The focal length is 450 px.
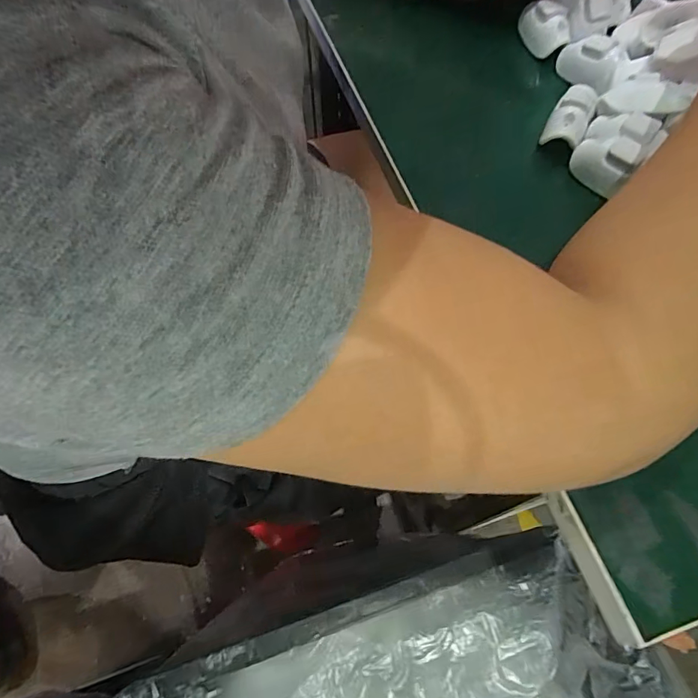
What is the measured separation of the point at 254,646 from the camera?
308mm

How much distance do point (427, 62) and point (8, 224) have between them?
1.414 ft

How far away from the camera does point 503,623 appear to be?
0.297m

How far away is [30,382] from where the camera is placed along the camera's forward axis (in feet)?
0.264

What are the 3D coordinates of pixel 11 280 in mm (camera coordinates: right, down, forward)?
(-51, -10, 69)

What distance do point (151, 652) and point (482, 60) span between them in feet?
3.413

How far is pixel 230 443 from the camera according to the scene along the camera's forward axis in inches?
4.46

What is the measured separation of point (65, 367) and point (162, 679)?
1.049 feet

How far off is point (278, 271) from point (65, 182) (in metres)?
0.039

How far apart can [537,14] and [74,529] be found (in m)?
0.538

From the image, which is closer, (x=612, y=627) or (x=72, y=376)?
(x=72, y=376)

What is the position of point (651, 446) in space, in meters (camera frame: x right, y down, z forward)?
(0.102, 0.033, 0.153)

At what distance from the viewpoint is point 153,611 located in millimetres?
863

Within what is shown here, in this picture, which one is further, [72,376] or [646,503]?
[646,503]

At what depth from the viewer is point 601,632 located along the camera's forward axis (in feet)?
1.028

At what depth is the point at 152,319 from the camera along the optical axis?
0.082 metres

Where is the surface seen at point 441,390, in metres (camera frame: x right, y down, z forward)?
(0.023, 0.011, 0.115)

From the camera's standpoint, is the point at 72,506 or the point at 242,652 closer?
the point at 242,652

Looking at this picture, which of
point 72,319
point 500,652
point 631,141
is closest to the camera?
point 72,319

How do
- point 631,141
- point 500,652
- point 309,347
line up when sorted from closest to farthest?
point 309,347 → point 631,141 → point 500,652

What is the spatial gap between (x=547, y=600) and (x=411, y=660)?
0.325ft

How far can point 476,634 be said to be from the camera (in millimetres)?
293

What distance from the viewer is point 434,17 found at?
394mm
